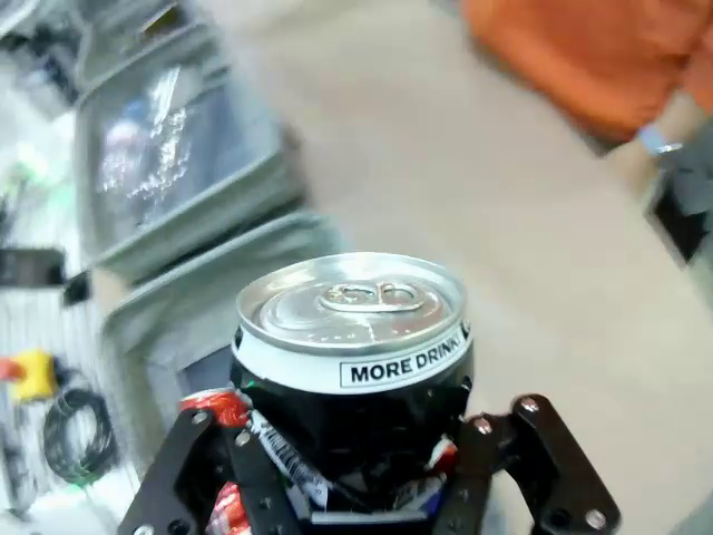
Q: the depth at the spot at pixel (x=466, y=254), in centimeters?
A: 36.8 centimeters
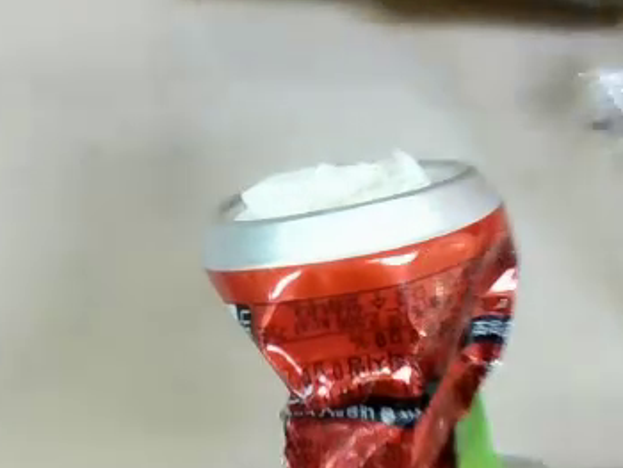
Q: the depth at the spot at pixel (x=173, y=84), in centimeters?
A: 26.2 centimeters
